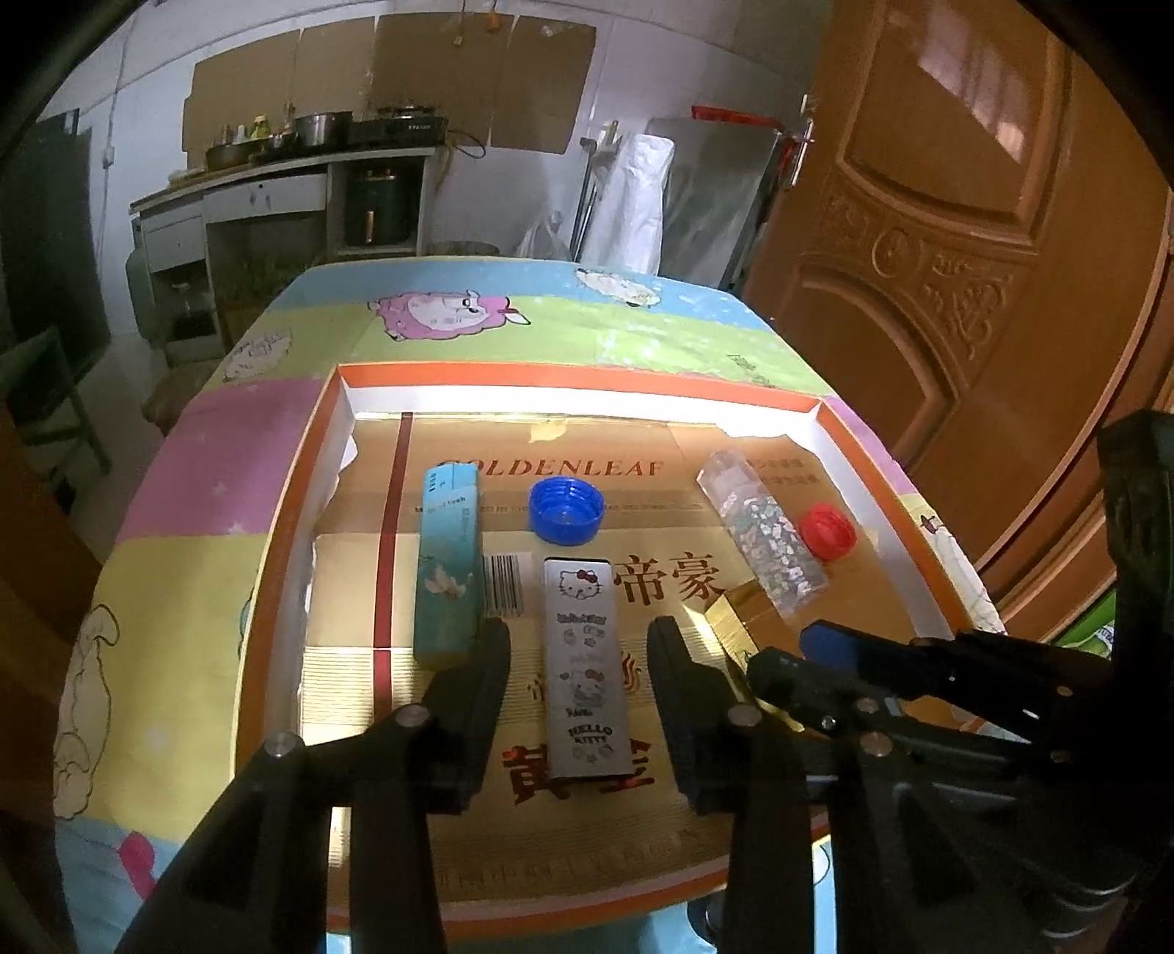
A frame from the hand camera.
Q1. What is the Euclidean distance between the blue bottle cap near (566, 508) and the Hello Kitty box near (585, 661) (centimeters)?
A1. 6.4

Q2. Please estimate how far the shallow orange-rimmed tray near (869, 474) lies from the red bottle cap near (828, 530). Measure in centimeters.
A2. 6.4

Q3. How far does the shallow orange-rimmed tray lie from the point of view of this shot (centimeters)?
A3. 23.1

Q4. Length of the straight line joining the cartoon-sheep cloth near (441, 316) and the teal box near (448, 566) (centimeters)?
A4. 24.9

Q5. Would the Hello Kitty box near (585, 661) make it through a 1.1 cm-wide passage?
A5. No

Q6. Which object lies further away from the lens, the teal box near (448, 566) or the cartoon-sheep cloth?
A6. cartoon-sheep cloth

